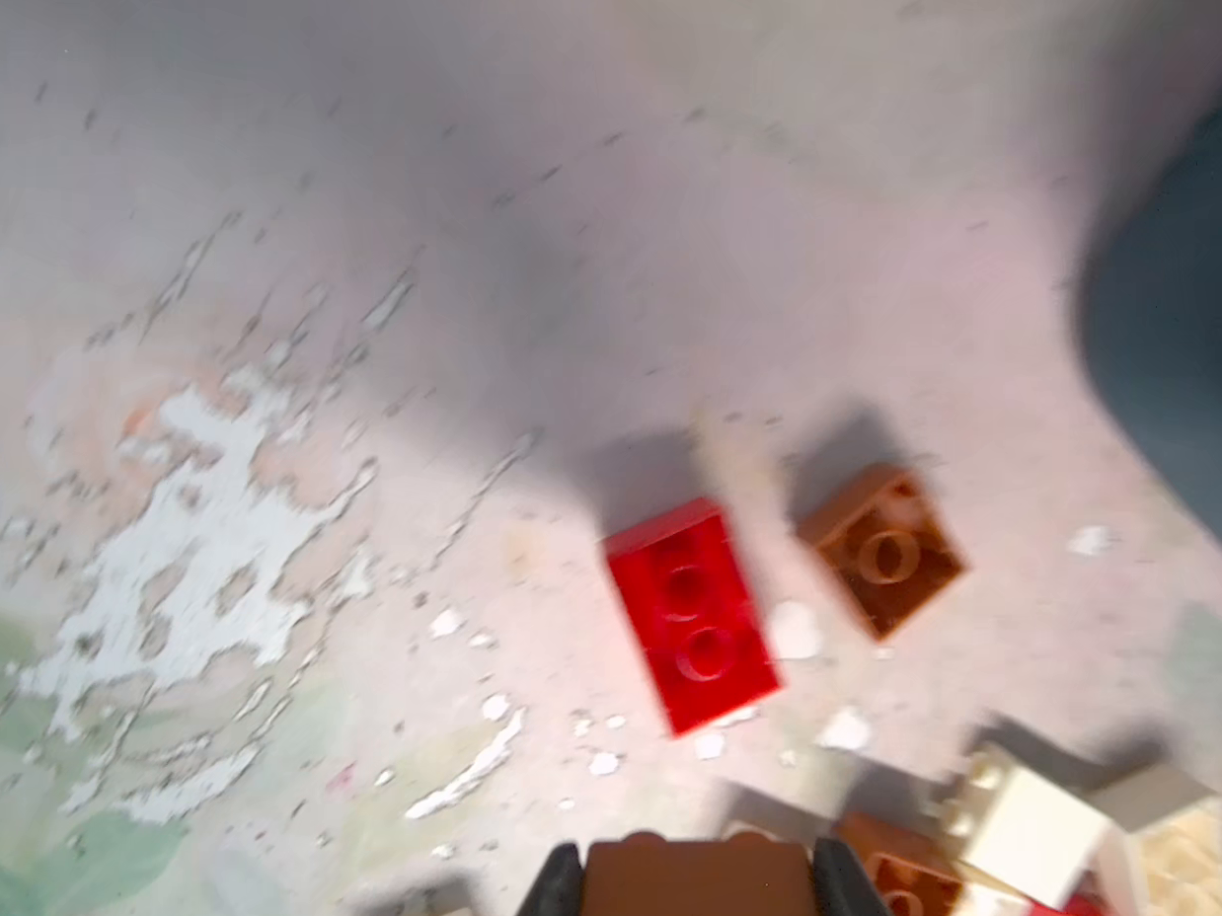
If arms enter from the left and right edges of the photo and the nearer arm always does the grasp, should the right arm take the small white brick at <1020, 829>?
Yes.

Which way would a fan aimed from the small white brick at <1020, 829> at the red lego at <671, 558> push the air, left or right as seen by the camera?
Left.

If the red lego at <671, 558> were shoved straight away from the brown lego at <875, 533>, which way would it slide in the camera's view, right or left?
Left.

